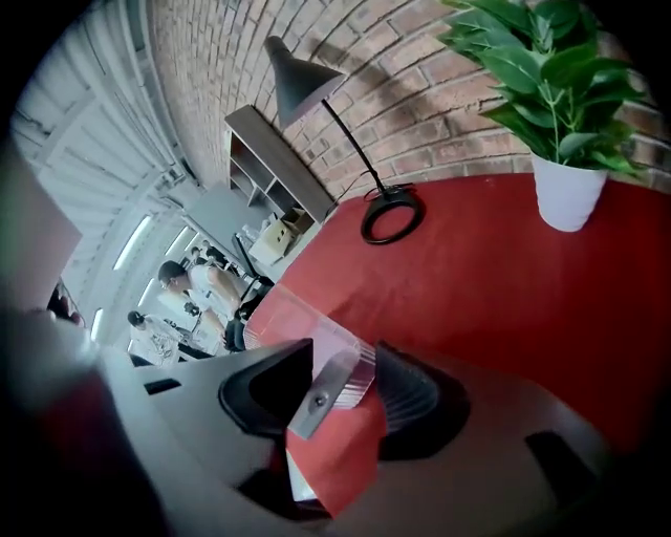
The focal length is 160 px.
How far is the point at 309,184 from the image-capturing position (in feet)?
2.170

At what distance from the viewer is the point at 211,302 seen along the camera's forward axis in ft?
3.513

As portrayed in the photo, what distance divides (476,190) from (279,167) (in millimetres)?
667

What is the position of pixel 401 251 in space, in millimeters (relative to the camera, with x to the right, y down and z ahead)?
(112, -25, 278)

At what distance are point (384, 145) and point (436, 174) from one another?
167 mm

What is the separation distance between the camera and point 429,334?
0.168 m

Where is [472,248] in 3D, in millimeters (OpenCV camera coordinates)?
(195, -25, 192)

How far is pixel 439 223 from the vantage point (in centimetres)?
25.7

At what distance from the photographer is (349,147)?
1.457 feet

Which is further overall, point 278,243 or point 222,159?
point 222,159

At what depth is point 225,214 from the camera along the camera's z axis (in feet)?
4.781

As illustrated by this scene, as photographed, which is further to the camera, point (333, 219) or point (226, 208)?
point (226, 208)

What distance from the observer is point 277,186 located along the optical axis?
0.808 metres

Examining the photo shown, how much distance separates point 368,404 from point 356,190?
0.649 m

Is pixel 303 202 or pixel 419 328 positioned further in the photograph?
pixel 303 202

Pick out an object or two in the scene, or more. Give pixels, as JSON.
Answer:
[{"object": "container", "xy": [282, 315]}]

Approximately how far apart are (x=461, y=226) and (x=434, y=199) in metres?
0.111

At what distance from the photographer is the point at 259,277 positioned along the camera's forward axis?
3.716 feet
